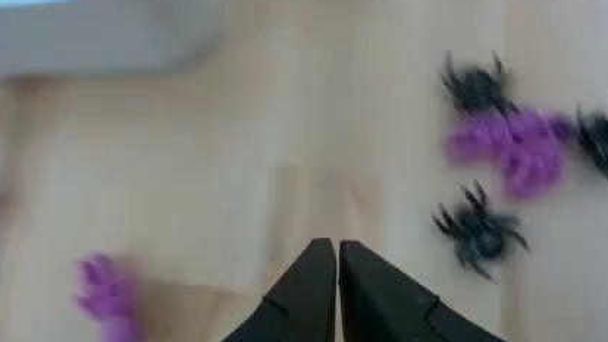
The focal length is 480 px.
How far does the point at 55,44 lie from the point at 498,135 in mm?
158

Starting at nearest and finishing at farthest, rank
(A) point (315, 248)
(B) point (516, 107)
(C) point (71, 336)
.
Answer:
1. (A) point (315, 248)
2. (C) point (71, 336)
3. (B) point (516, 107)

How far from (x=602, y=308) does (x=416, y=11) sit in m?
0.13

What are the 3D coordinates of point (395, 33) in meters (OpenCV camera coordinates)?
(0.037, -0.056, 0.193)

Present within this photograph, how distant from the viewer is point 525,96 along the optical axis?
0.19m

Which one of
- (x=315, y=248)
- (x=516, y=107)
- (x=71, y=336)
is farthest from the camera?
(x=516, y=107)

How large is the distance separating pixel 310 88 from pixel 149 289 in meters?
0.10

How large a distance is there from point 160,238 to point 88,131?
0.05 meters

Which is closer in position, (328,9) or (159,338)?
(159,338)

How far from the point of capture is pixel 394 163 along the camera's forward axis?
0.591 ft

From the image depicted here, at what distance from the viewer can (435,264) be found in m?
0.17

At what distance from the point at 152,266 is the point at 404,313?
0.12m

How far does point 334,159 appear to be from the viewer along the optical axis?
7.10 inches

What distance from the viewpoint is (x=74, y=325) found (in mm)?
165

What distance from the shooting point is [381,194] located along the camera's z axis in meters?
0.18

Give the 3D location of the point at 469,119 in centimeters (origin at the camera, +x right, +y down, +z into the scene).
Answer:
(6.2, -1.9, 18.2)

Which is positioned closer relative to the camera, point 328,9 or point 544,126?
point 544,126

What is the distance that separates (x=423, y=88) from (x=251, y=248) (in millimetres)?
91

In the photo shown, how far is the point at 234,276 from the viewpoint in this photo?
17.0 cm

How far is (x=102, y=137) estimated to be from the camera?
0.18 metres

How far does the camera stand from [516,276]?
170 millimetres

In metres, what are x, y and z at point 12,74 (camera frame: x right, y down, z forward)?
(-0.112, -0.037, 0.180)
